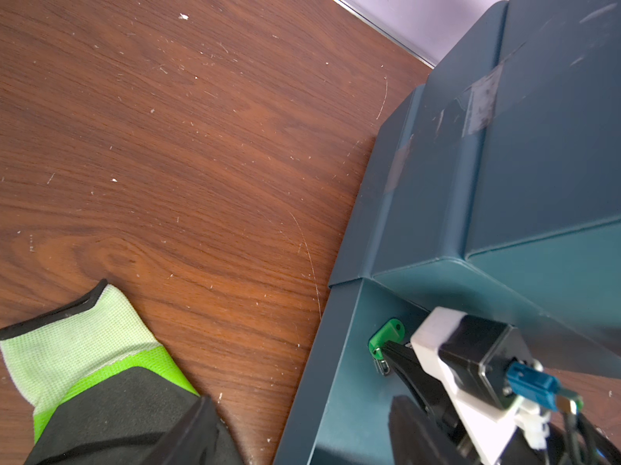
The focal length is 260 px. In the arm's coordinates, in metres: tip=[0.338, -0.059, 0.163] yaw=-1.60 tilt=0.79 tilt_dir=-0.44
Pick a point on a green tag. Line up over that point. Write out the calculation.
Green tag: at (392, 330)
Going straight down, the gripper lands at: (238, 354)
Gap right in the picture ≈ 0.153 m
Gap up in the picture ≈ 0.017 m
Picture right, in the arm's axes = (cos(yaw), sin(yaw)) = (cos(-1.60), sin(-1.60)) = (-0.029, -1.000)
Picture up, in the arm's axes = (-sin(yaw), cos(yaw)) = (1.000, -0.029)
Move = gap right × picture right + gap up × picture up = 0.153 × (-0.029, -1.000) + 0.017 × (1.000, -0.029) = (0.013, -0.153) m
Target = tip + move = (0.338, -0.059) + (0.013, -0.153) = (0.351, -0.212) m
Distance to move = √(0.013² + (-0.153)²) = 0.154 m
Lined up before the move (within 0.02 m)? 0.154 ≥ 0.02, so no
